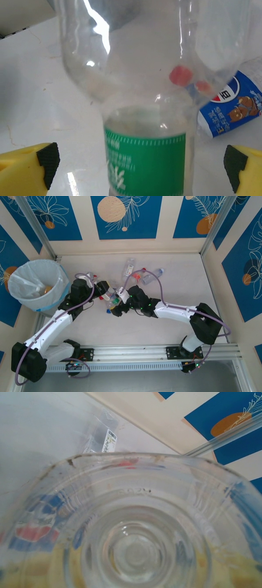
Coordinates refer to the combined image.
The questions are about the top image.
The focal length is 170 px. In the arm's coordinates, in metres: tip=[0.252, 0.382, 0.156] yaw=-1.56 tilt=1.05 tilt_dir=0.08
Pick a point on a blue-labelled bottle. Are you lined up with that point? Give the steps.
Blue-labelled bottle: at (231, 102)
Spot straight below the gripper: (155, 180)
Gap right in the image ≈ 0.097 m
Gap up in the image ≈ 0.076 m
Image right, in the arm's axes = (cos(yaw), sin(yaw)) = (cos(-1.56), sin(-1.56)) = (0.011, -1.000)
Image up, in the arm's axes = (-sin(yaw), cos(yaw)) = (1.000, 0.011)
Move = gap right * image right + gap up * image up = 0.097 * (0.011, -1.000) + 0.076 * (1.000, 0.011) = (0.077, -0.096) m
New position = tip + move = (0.252, 0.382) + (0.077, -0.096) = (0.329, 0.286) m
Length of the move = sqrt(0.077^2 + (-0.096)^2) = 0.123 m
Lined up (within 0.02 m)? 0.123 >= 0.02, so no
